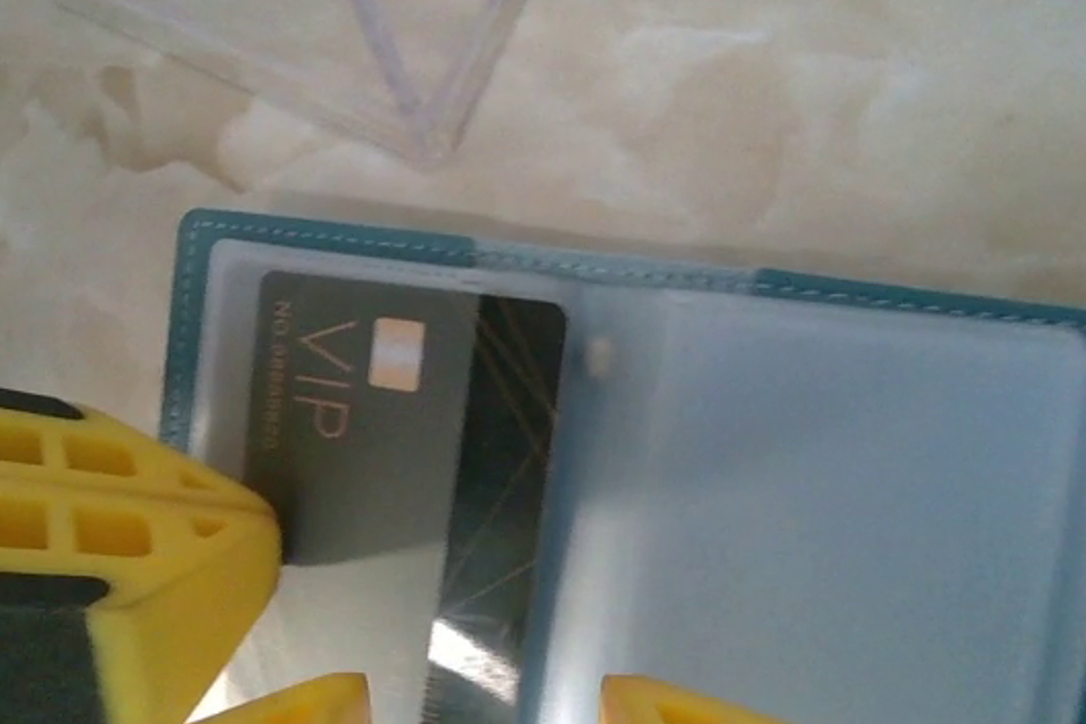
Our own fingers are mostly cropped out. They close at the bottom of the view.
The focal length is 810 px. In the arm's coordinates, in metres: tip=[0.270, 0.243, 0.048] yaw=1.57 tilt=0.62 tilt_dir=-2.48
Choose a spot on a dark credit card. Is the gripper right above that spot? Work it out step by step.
Dark credit card: pixel (348, 443)
Going straight down, the gripper lands at: (564, 652)
Error right in the picture ≈ -0.035 m
Error up in the picture ≈ 0.031 m
Picture right, in the arm's axes = (cos(yaw), sin(yaw)) = (cos(1.57), sin(1.57)) = (0.001, 1.000)
Picture up, in the arm's axes = (-sin(yaw), cos(yaw)) = (-1.000, 0.001)
Move = error right * picture right + error up * picture up = -0.035 * (0.001, 1.000) + 0.031 * (-1.000, 0.001) = (-0.031, -0.035) m
New position = tip + move = (0.270, 0.243) + (-0.031, -0.035) = (0.239, 0.208) m
Length of the move = sqrt((-0.031)^2 + (-0.035)^2) = 0.047 m
Lined up (within 0.02 m)? 0.047 >= 0.02, so no
